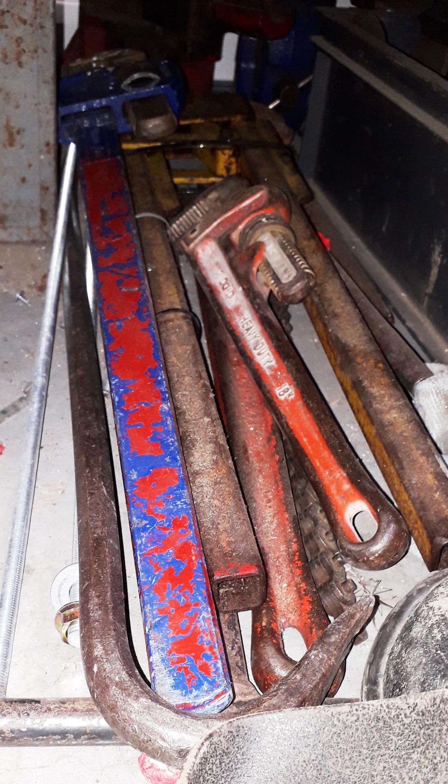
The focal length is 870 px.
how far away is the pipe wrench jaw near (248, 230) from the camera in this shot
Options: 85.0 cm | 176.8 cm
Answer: 85.0 cm
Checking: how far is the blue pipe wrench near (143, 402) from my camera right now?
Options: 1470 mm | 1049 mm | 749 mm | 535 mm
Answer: 749 mm
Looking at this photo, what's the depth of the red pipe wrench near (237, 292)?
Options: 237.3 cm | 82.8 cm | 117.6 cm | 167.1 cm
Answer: 82.8 cm
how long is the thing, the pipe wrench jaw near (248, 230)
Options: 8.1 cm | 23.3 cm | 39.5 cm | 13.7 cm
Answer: 13.7 cm
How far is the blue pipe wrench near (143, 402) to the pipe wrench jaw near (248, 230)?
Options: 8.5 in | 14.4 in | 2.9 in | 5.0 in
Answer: 8.5 in
